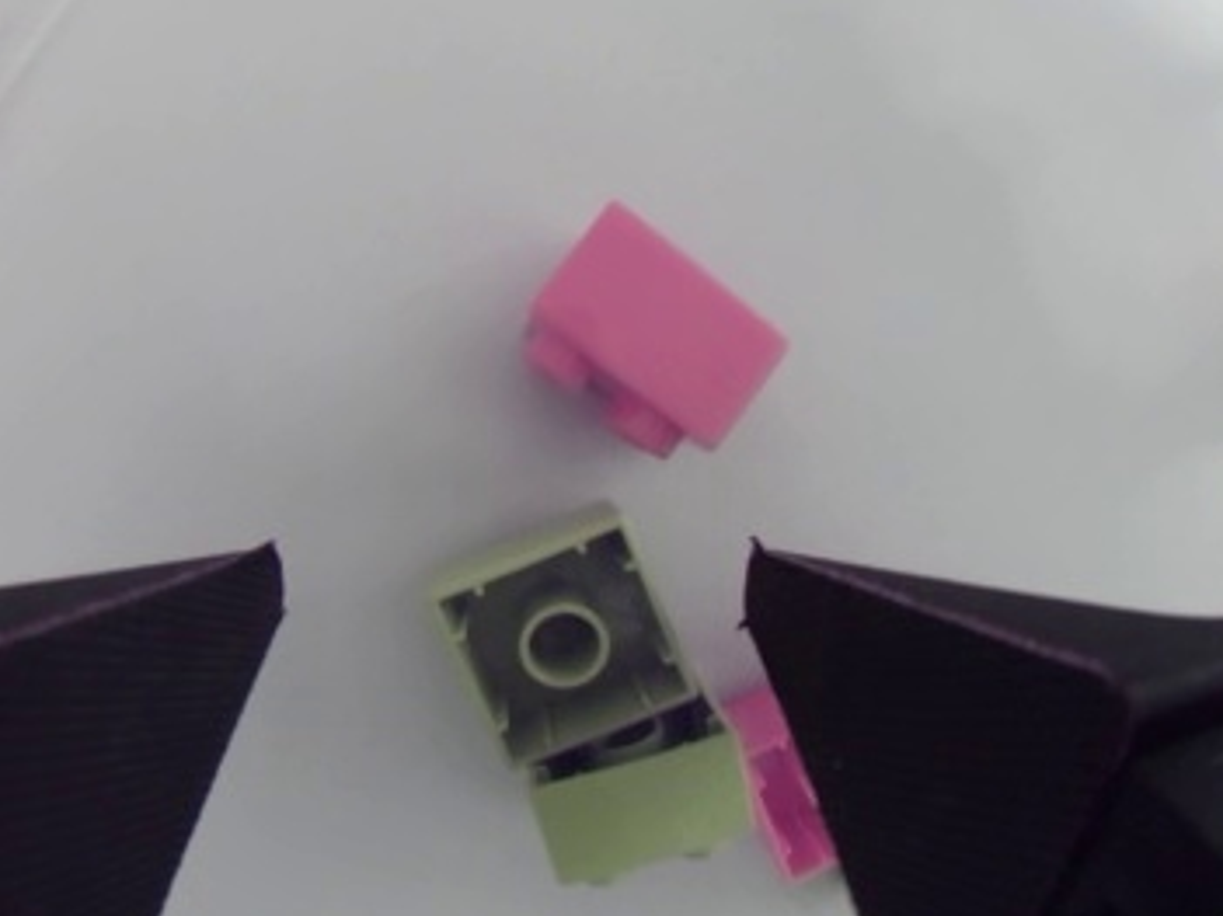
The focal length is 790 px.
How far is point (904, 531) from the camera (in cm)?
13.2
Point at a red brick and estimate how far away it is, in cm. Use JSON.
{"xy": [656, 322], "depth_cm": 10.3}
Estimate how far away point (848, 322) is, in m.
0.133
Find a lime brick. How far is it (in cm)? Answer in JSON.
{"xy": [573, 680], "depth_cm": 11.1}
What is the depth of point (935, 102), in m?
0.134
